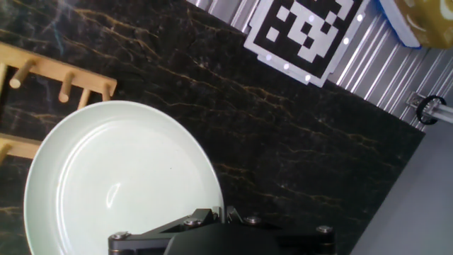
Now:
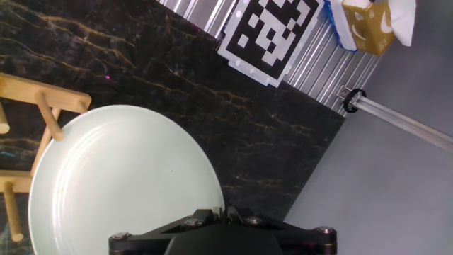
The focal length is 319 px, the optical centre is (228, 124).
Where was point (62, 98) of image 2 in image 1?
[91, 80]
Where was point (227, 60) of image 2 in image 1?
[256, 54]
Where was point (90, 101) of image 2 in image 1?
[116, 85]
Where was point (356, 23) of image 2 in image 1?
[409, 12]
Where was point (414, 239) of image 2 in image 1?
out of view
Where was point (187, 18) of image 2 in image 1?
[210, 12]
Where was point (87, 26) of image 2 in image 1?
[113, 18]
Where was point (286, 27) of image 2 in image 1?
[324, 21]
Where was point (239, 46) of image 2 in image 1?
[268, 40]
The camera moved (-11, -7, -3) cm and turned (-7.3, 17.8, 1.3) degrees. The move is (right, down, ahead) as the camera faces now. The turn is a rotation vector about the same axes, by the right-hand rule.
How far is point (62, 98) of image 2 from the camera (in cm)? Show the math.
In image 1: (91, 80)
Lens distortion: small
Without the rotation = (91, 80) rotated by (7.3, -17.8, -1.3) degrees = (-59, 28)
Disparity in x = -59 − 62 = -121 px
Pixels from centre = -59 − 228 = -287 px
Depth = (focal length × move right − pixels from centre × move ahead) ÷ disparity = (319 × (-11) − (-287) × (-3)) ÷ (-121) = (-3509 − 861) ÷ (-121) = -4370 ÷ (-121) = 36.1 cm
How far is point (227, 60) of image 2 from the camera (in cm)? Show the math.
In image 1: (256, 54)
Lens distortion: small
Without the rotation = (256, 54) rotated by (7.3, -17.8, -1.3) degrees = (152, 8)
Disparity in x = 152 − 227 = -75 px
Pixels from centre = 152 − 228 = -76 px
Depth = (focal length × move right − pixels from centre × move ahead) ÷ disparity = (319 × (-11) − (-76) × (-3)) ÷ (-75) = (-3509 − 228) ÷ (-75) = -3737 ÷ (-75) = 49.8 cm
